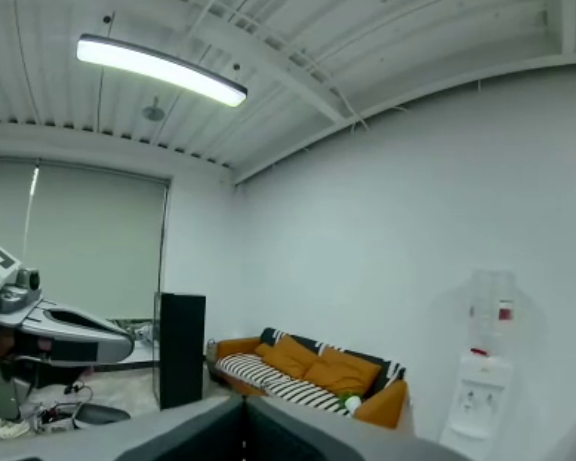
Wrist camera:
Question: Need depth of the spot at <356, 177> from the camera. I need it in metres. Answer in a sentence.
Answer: Relative to the camera, the spot at <356, 177> sits at a depth of 2.246 m.

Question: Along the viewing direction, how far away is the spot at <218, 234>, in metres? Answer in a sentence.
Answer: Along the camera's viewing axis, the spot at <218, 234> is 3.336 m out.

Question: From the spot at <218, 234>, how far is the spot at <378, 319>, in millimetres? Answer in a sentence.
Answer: The distance separating the spot at <218, 234> and the spot at <378, 319> is roughly 2506 mm.

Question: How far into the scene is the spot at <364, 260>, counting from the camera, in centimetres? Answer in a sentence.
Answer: Along the camera's viewing axis, the spot at <364, 260> is 199.8 cm out.

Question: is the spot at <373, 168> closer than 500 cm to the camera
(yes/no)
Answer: Yes.

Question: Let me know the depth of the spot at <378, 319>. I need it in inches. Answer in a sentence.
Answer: The estimated depth of the spot at <378, 319> from the camera is 69.4 in.

